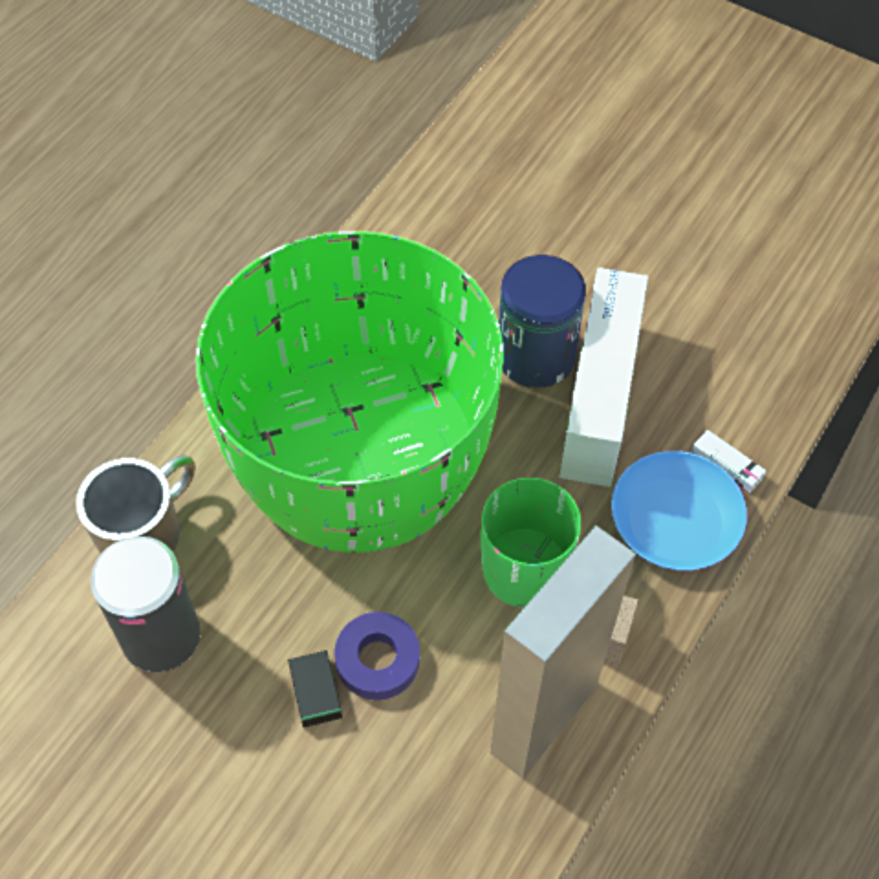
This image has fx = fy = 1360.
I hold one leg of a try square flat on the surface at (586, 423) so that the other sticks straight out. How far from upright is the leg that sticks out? 1°
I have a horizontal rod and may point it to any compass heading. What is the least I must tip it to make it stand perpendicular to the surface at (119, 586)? 90°
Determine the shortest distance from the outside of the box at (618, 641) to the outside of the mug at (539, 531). 0.3 in
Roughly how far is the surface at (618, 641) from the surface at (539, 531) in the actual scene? 5.5 in
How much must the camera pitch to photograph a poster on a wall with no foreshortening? 59°
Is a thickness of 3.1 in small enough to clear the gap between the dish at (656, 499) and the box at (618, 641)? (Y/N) N
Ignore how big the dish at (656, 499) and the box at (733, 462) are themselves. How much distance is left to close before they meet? 0.3 in
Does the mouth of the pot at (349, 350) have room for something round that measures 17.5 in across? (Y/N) N
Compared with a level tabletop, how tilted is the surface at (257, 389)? 74°
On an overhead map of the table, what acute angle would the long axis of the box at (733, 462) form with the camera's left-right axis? 42°
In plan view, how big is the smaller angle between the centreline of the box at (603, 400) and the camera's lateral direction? 78°
